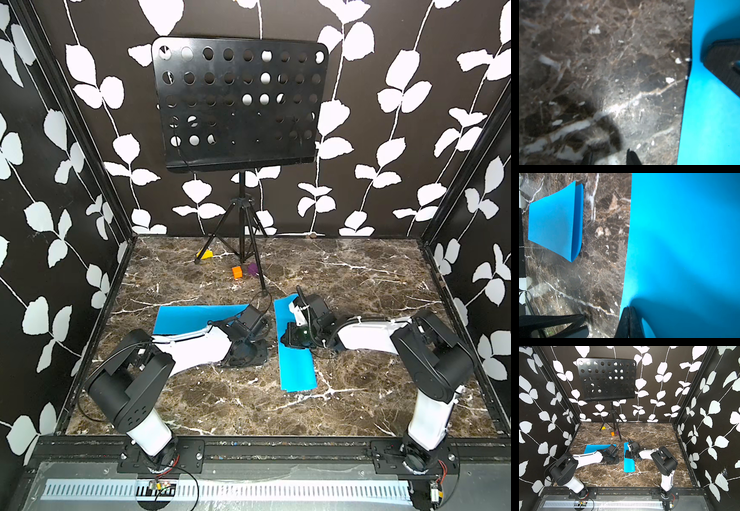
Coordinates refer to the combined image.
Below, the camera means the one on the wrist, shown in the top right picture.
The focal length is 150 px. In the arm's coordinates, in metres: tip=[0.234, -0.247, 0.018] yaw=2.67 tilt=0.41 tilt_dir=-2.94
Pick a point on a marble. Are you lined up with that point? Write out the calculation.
Marble: pixel (617, 106)
Spot straight below the gripper: (605, 152)
Error right in the image ~ 0.008 m
Error up in the image ~ 0.030 m
Image right, in the arm's axes = (cos(yaw), sin(yaw)) = (cos(2.67), sin(2.67)) = (-0.891, 0.454)
Image up, in the arm's axes = (-sin(yaw), cos(yaw)) = (-0.454, -0.891)
Move = error right * image right + error up * image up = 0.008 * (-0.891, 0.454) + 0.030 * (-0.454, -0.891) = (-0.021, -0.023) m
Goal = tip + move = (0.234, -0.247) + (-0.021, -0.023) = (0.213, -0.270) m
Length of the move = sqrt((-0.021)**2 + (-0.023)**2) = 0.031 m
Lined up (within 0.02 m)? 0.031 >= 0.02, so no
